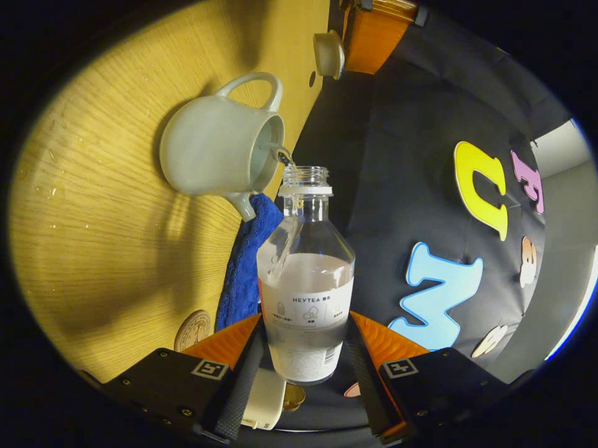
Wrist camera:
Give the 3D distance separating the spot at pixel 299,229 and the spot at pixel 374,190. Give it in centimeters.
Approximately 37.8 cm.
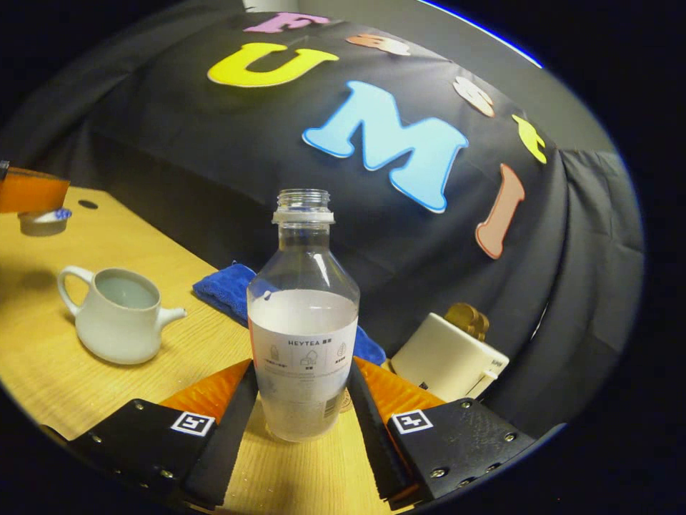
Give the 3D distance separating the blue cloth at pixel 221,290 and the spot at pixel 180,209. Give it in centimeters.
Approximately 24.6 cm.
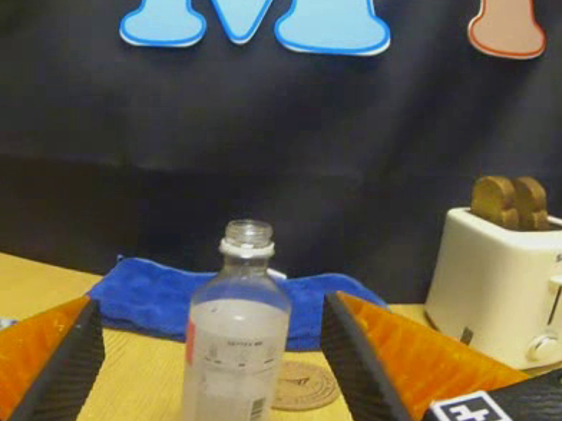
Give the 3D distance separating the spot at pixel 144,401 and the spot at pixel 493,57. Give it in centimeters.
Approximately 64.8 cm.
